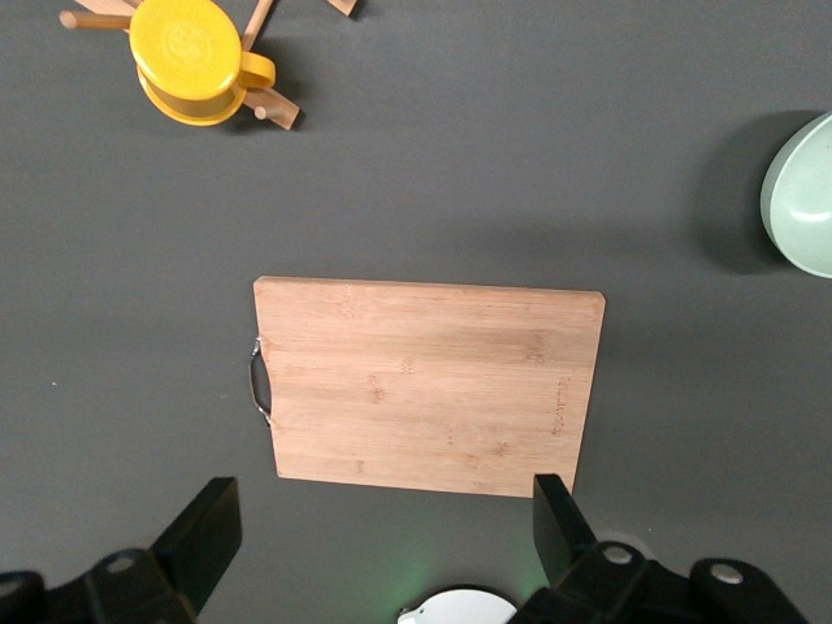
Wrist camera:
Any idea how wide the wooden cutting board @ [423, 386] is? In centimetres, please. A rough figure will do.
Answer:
32
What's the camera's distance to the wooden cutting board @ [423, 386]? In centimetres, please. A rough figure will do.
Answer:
51
